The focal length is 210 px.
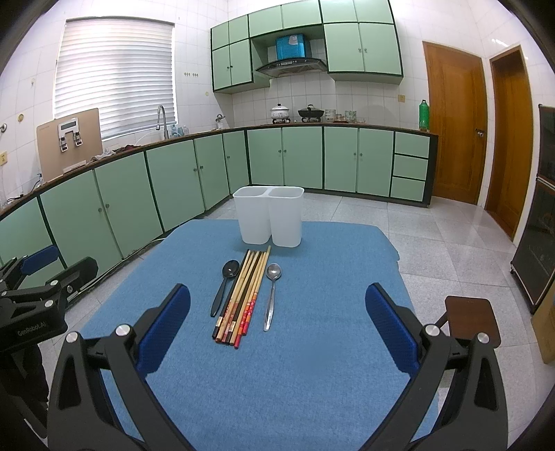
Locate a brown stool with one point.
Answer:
[471,319]

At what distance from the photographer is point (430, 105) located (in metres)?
1.69

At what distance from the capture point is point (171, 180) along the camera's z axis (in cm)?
152.4

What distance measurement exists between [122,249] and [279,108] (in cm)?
217.0

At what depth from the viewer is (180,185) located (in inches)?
63.64

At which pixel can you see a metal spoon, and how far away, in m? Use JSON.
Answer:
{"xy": [272, 291], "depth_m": 0.356}

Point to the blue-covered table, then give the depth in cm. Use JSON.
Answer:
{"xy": [312, 364], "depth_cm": 22.9}

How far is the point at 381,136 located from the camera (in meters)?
1.73

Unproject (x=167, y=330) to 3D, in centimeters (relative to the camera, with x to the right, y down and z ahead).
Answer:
(-4.9, 4.6, 7.7)

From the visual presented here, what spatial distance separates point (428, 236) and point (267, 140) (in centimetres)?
189.0

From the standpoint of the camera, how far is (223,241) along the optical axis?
0.52m

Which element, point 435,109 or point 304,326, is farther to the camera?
point 435,109

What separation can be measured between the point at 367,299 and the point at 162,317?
0.10m

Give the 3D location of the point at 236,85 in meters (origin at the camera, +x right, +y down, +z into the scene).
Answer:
(-0.522, -1.764, 2.182)

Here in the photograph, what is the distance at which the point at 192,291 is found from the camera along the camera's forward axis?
1.195 feet

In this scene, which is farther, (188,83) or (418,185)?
(188,83)

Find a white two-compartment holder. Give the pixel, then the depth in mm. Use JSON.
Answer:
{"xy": [268, 215], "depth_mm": 461}

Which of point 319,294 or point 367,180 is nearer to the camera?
point 319,294

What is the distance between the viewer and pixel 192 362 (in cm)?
23.3

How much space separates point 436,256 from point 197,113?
110.98 inches

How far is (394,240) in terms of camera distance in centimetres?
136.7

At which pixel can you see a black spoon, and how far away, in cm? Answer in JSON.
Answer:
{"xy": [223, 284], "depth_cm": 36.8}
